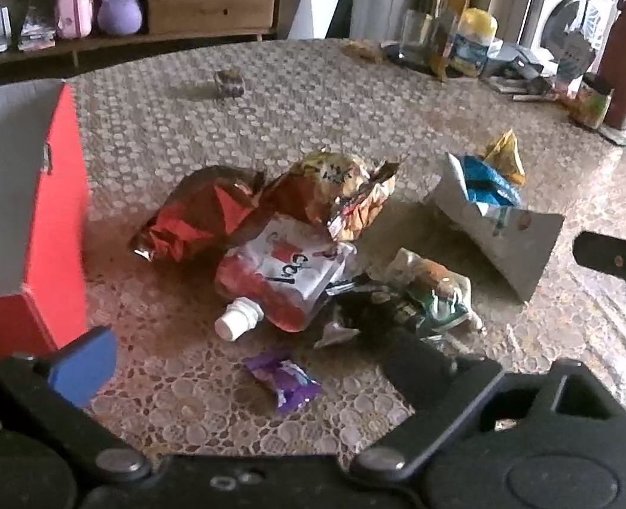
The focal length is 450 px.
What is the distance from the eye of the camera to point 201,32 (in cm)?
155.6

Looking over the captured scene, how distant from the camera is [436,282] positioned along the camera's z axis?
290 millimetres

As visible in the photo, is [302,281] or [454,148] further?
[454,148]

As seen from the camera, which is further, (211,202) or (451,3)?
(451,3)

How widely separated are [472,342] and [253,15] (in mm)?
1658

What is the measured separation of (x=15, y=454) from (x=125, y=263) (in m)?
0.271

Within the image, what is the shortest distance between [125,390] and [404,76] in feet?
1.918

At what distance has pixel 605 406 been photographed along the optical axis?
0.080 metres

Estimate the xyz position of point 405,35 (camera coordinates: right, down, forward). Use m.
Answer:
(0.170, -0.372, 0.694)

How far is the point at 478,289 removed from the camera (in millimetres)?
344

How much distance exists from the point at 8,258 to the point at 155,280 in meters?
0.122

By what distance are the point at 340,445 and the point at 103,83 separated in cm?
50.9

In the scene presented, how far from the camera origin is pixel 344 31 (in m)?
1.962

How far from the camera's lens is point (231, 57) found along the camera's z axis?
1.958 ft

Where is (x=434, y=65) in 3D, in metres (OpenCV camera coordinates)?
(0.203, -0.296, 0.653)

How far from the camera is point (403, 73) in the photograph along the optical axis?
64.3cm

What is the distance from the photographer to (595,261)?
200 millimetres

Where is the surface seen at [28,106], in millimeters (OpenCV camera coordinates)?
(-216, -112, 278)

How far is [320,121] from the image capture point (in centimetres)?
49.3

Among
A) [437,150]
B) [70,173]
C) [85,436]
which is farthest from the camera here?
[437,150]

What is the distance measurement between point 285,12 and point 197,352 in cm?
174.1

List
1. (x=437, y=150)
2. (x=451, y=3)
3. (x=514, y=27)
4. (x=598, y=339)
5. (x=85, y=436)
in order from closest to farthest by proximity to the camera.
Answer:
(x=85, y=436)
(x=598, y=339)
(x=437, y=150)
(x=451, y=3)
(x=514, y=27)

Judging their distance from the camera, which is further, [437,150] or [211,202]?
[437,150]
